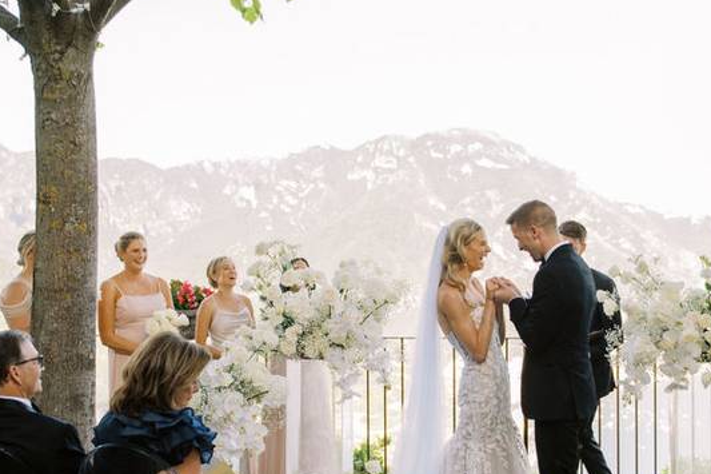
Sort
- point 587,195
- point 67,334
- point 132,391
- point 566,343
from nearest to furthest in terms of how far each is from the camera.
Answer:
point 132,391
point 566,343
point 67,334
point 587,195

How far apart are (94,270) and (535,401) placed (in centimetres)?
273

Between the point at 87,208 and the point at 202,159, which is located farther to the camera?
the point at 202,159

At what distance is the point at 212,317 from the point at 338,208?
116ft

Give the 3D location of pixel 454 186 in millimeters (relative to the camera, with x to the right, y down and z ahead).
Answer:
(4286, -2186, 43758)

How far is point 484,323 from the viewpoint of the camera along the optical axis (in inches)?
188

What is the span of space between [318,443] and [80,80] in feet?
8.13

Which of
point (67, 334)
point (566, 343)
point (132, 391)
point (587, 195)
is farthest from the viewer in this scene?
point (587, 195)

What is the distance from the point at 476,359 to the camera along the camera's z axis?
190 inches

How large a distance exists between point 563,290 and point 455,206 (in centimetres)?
3783

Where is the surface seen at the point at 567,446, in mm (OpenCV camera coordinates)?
(1003, 991, 4677)

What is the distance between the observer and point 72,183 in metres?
5.88

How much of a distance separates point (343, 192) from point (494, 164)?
7.72 m

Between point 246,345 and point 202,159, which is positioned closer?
point 246,345

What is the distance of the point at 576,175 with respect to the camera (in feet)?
167

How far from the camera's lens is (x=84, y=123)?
5.99 metres

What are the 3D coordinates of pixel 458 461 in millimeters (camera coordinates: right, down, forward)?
(496, 1084, 4820)

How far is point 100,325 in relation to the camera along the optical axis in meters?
7.36

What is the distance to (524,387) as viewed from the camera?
4.74m

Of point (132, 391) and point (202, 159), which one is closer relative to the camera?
point (132, 391)

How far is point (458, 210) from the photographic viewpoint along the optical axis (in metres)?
42.9

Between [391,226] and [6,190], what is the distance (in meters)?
26.8

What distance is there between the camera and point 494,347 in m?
4.91
